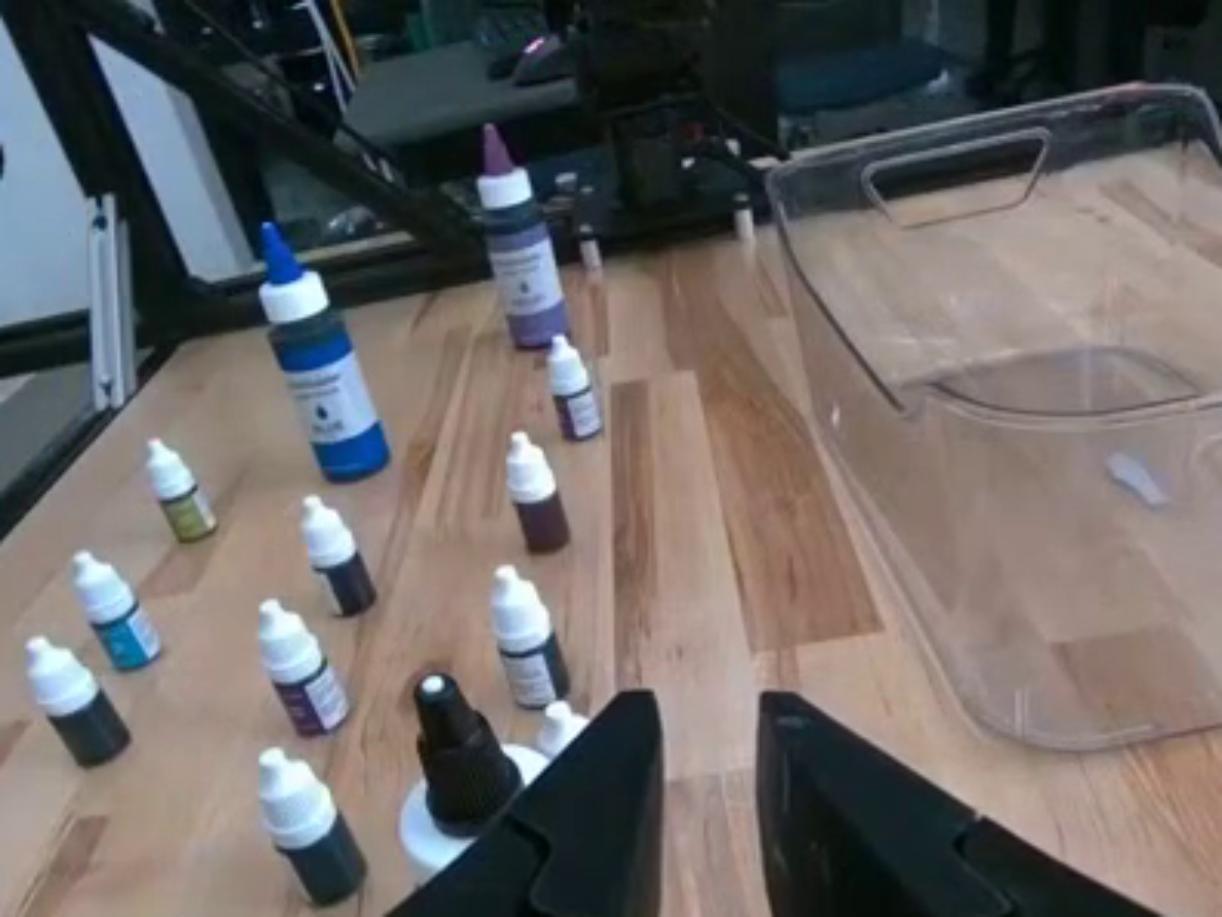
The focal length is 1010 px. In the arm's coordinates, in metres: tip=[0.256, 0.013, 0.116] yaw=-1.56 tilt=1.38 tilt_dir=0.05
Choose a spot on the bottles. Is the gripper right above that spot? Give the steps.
Bottles: pixel (328, 557)
Spot straight below the gripper: below the image
Gap right in the image ≈ -0.141 m
Gap up in the image ≈ 0.230 m
Image right, in the arm's axes = (cos(yaw), sin(yaw)) = (cos(-1.56), sin(-1.56)) = (0.011, -1.000)
Image up, in the arm's axes = (-sin(yaw), cos(yaw)) = (1.000, 0.011)
Move = gap right × image right + gap up × image up = -0.141 × (0.011, -1.000) + 0.230 × (1.000, 0.011) = (0.228, 0.144) m
Goal = tip + move = (0.256, 0.013) + (0.228, 0.144) = (0.484, 0.157) m
Length of the move = √(0.228² + 0.144²) = 0.270 m
Lined up (within 0.02 m)? 0.270 ≥ 0.02, so no
